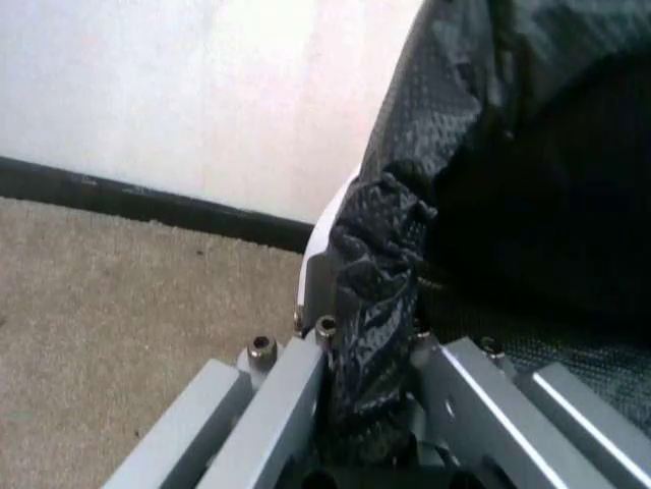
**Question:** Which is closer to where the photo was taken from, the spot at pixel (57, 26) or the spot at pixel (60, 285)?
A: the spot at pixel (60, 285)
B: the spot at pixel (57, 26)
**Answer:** B

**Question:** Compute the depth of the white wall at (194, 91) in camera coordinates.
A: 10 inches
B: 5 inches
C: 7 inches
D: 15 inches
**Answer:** D

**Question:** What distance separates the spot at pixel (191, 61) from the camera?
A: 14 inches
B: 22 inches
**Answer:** A

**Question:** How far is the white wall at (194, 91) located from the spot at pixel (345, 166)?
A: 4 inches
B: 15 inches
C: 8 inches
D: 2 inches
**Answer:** C

